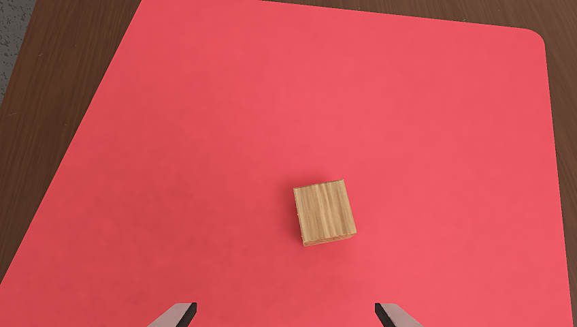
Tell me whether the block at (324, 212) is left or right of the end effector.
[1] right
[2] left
[1] right
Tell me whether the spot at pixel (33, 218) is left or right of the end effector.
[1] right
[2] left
[2] left
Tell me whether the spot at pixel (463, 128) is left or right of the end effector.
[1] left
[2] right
[2] right
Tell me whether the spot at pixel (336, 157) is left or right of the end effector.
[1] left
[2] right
[2] right
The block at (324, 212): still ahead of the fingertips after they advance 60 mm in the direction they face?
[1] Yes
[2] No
[2] No
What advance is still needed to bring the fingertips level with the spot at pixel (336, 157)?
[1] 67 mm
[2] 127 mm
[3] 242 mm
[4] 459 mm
[1] 67 mm
